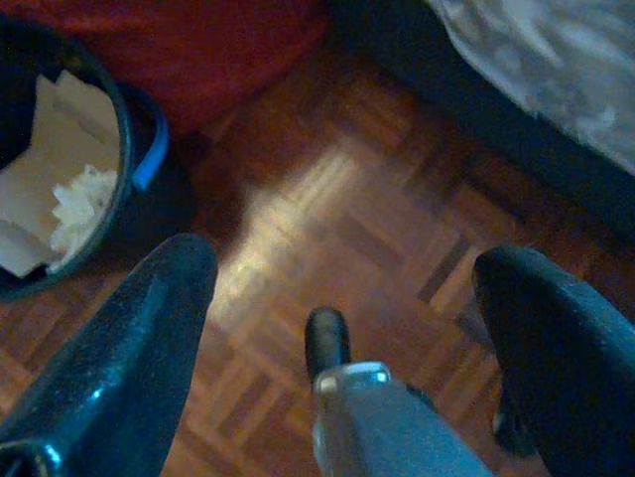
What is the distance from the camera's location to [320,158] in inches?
25.99

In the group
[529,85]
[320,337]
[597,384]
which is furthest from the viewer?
[320,337]

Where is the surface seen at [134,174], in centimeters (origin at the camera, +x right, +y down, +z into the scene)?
(-17.0, -6.0, 37.7)

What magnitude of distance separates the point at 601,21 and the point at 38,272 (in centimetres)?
62.8

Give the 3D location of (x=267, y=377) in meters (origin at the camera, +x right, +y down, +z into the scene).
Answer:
(-0.077, 0.220, 0.637)

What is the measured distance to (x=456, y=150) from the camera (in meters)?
0.648

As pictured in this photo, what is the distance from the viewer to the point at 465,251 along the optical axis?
2.098 ft

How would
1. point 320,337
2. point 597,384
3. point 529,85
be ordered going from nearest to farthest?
point 597,384
point 529,85
point 320,337

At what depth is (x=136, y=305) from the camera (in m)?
0.066

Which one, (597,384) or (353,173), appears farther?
(353,173)

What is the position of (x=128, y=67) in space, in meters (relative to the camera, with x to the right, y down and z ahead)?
(-0.220, -0.202, 0.471)

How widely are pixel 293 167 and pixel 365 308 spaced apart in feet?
0.844

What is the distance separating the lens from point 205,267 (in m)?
0.091

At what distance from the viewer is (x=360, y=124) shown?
66.0 cm

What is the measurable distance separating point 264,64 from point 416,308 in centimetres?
44.3

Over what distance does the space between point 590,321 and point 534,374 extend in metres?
0.018

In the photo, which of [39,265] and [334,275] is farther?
[334,275]

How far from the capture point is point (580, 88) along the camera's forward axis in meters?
0.391

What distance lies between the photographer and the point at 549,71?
396mm

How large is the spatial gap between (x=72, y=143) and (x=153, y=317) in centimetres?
54.2

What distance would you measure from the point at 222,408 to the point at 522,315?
638 mm

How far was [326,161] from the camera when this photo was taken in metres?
0.659

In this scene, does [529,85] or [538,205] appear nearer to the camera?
[529,85]
